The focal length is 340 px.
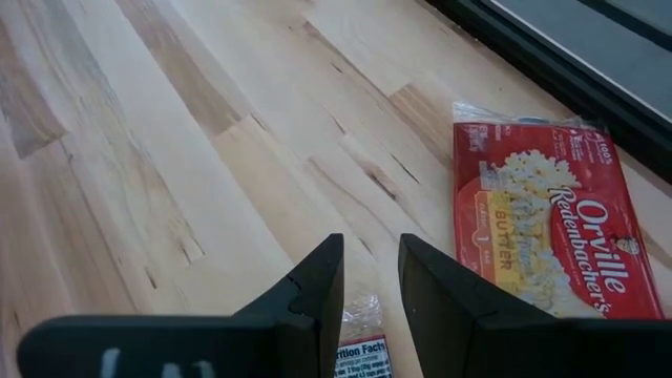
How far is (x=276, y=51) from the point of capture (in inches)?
11.66

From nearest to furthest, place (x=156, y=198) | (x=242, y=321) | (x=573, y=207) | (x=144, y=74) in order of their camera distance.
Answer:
(x=242, y=321)
(x=573, y=207)
(x=156, y=198)
(x=144, y=74)

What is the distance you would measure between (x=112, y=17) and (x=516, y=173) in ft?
1.313

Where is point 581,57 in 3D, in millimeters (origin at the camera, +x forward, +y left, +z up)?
(256, -184, 102)

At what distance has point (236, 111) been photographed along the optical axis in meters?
0.272

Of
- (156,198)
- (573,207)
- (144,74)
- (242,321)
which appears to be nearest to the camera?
(242,321)

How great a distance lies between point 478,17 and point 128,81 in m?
0.308

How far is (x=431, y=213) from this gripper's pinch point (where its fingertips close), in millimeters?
122

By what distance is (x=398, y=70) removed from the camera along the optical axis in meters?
0.274

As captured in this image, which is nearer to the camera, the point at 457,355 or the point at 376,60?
the point at 457,355

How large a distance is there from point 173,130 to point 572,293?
29.8 centimetres

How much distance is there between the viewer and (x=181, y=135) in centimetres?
26.7

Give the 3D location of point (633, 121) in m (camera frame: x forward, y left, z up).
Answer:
(0.228, -0.200, 0.046)

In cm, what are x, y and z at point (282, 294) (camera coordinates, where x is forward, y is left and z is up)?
(6.6, 1.1, -2.1)

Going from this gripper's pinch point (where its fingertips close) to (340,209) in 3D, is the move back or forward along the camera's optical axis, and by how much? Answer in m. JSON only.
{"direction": "forward", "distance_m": 0.120}

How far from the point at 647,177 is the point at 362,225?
0.197 m

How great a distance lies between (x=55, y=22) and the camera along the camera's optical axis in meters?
0.340

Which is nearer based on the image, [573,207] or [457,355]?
[457,355]

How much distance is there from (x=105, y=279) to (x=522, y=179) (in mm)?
283

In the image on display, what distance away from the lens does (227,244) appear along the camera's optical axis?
8.91 inches

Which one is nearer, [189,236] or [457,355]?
[457,355]

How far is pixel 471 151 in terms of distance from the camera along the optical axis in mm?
227

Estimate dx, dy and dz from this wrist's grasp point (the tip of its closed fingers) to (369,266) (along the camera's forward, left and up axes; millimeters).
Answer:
(102, -7, -30)

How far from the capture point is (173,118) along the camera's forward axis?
0.904 feet

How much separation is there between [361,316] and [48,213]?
24.3 cm

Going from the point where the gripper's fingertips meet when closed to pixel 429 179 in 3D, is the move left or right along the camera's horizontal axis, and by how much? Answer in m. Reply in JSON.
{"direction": "right", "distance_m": 0.050}

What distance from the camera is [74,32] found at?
0.332m
